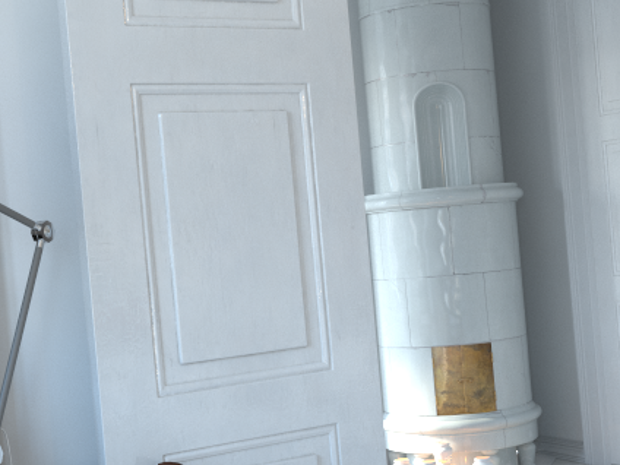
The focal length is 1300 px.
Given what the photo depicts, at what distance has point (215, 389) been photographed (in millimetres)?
2560

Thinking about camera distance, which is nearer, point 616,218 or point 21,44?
point 21,44

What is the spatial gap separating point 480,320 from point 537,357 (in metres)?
0.76

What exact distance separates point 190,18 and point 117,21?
0.17 metres

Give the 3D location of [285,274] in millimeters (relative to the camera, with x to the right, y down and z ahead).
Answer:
(-50, 86, 2672)

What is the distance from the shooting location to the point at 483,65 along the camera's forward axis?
6.03 m

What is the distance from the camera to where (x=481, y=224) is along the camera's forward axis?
589 centimetres

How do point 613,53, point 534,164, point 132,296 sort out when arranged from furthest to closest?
point 534,164, point 613,53, point 132,296

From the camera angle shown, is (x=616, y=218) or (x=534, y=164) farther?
(x=534, y=164)

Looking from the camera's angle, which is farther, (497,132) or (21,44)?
(497,132)

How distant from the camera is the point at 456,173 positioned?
6015 millimetres

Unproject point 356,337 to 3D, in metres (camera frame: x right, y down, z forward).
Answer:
(0.10, 0.22, 2.77)

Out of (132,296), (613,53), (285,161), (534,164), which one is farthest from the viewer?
(534,164)

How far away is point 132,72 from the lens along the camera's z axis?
98.1 inches

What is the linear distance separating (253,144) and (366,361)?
53 cm

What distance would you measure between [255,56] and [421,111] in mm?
3408

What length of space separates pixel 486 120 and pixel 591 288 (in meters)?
0.91

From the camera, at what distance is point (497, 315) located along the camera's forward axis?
5911 mm

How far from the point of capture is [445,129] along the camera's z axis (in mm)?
6031

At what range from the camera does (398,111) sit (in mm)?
5977

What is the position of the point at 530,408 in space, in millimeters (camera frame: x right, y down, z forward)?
(1018, 816, 6020)

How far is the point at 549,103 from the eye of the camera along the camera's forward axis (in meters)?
6.26

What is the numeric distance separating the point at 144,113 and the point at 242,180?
25 cm
